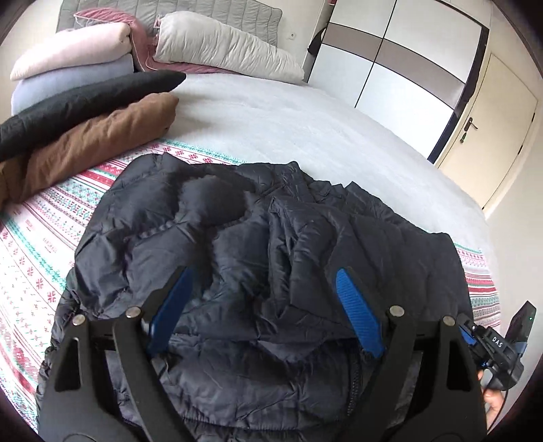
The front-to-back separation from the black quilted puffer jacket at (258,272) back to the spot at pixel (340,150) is 33 cm.
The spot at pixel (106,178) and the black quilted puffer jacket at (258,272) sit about 26 cm from each other.
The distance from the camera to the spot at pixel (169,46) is 61 cm.
